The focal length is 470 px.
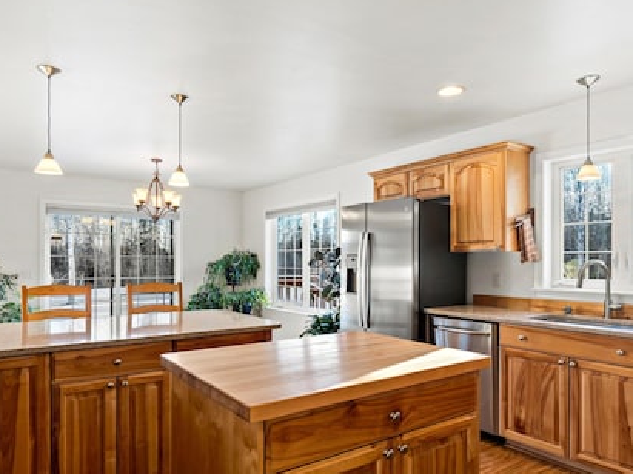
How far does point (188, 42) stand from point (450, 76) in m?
1.58

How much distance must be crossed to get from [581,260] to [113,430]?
10.8 ft

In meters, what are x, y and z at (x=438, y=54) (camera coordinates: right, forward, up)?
(0.69, 2.70, 1.02)

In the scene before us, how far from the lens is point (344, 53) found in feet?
8.83

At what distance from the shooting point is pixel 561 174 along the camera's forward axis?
3.60 m

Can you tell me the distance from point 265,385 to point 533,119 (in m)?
3.24

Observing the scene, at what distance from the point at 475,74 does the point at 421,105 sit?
0.61 metres

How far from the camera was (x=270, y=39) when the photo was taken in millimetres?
2534

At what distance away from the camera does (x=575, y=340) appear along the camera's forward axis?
2.74 metres

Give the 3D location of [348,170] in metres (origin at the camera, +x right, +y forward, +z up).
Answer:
(0.39, 5.63, 0.79)

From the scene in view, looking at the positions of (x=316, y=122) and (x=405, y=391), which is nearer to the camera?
(x=405, y=391)

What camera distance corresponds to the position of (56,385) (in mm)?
2148

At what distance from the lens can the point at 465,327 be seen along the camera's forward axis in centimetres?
333

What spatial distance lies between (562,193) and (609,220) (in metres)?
0.40

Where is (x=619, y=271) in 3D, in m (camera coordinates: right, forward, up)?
(2.10, 3.21, -0.24)

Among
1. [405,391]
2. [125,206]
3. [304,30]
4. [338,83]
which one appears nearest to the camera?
[405,391]

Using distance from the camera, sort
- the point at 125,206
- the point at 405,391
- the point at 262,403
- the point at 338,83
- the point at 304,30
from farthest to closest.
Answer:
the point at 125,206
the point at 338,83
the point at 304,30
the point at 405,391
the point at 262,403

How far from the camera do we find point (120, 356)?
7.57ft

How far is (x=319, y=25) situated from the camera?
2389 millimetres

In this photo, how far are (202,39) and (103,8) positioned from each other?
1.59 ft

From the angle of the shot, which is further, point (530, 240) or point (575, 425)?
point (530, 240)

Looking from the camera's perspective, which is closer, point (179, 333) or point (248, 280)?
point (179, 333)

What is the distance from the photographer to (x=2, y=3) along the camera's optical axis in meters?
2.20
